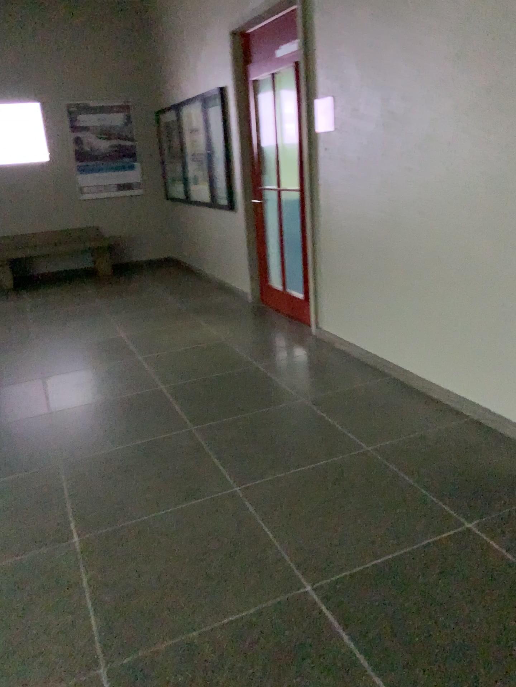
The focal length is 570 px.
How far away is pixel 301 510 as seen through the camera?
233 centimetres

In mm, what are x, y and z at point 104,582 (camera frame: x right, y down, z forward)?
(-539, 875, 2012)

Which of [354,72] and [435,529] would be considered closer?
[435,529]

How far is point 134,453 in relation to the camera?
9.47 feet

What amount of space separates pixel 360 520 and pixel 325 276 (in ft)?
7.56

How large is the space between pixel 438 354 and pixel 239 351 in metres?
1.56

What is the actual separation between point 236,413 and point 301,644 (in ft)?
5.38

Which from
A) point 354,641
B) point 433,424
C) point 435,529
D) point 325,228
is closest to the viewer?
point 354,641

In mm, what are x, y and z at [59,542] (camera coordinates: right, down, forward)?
(-785, 820, 2254)

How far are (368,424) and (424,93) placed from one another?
5.64 feet

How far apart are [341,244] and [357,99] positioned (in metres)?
0.93

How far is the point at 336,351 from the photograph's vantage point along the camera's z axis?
4062mm

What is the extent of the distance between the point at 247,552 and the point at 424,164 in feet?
6.97

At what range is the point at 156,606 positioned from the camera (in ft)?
6.17

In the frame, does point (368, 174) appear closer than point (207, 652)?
No

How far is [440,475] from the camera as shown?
248 centimetres

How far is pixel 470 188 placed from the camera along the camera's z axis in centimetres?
270

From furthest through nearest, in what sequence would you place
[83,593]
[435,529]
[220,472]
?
[220,472], [435,529], [83,593]

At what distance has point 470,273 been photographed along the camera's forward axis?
2.81 m

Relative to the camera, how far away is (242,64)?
495cm

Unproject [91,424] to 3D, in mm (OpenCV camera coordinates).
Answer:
(-945, 504, 3240)

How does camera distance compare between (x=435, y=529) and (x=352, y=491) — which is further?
(x=352, y=491)

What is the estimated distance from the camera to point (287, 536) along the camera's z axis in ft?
7.12
